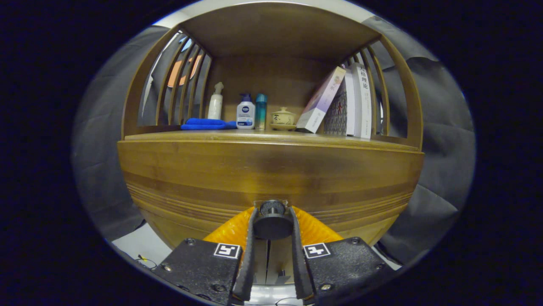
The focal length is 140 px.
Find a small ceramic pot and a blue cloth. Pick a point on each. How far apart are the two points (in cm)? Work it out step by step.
Small ceramic pot: at (281, 117), depth ≈ 38.4 cm
Blue cloth: at (197, 123), depth ≈ 31.0 cm
Gap across the image ≈ 22.8 cm
Depth gap = 38.4 − 31.0 = 7.4 cm
Total distance = √(gap across the image² + depth gap²) = √(22.8² + 7.4²) = 24.0 cm
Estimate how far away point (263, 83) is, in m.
0.432
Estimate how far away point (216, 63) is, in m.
0.391
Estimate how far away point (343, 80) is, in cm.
29.5
